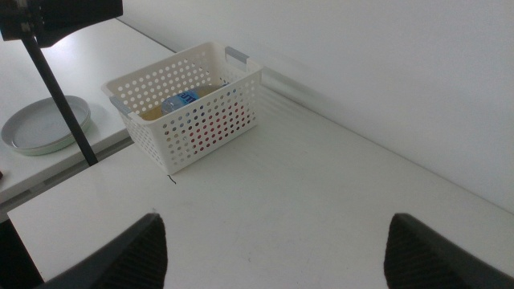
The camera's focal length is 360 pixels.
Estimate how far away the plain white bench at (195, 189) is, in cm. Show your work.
Real size ≈ 76.2 cm
Opposite edges: (50, 189), (463, 189)
Size in pixels = 463 - 50 = 413 px
Depth = focal length * real size / size in pixels = 360 * 76.2 / 413 = 66.4 cm
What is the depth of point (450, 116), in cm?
60.0
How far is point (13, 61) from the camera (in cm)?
105.7
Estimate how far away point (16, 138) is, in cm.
76.4
